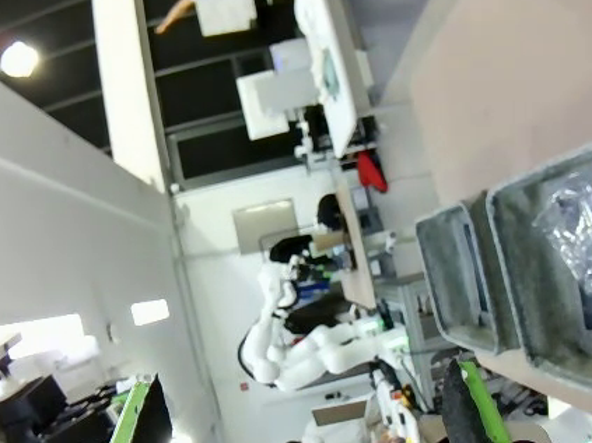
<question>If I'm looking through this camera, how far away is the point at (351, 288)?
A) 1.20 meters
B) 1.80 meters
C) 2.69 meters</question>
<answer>C</answer>
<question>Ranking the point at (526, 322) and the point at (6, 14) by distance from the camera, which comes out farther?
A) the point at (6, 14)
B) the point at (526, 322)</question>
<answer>A</answer>
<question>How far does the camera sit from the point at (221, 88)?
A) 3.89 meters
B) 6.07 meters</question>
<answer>B</answer>
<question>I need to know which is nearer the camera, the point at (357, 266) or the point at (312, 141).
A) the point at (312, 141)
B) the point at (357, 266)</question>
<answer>B</answer>
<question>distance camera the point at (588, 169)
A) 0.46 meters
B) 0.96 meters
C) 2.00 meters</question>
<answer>A</answer>
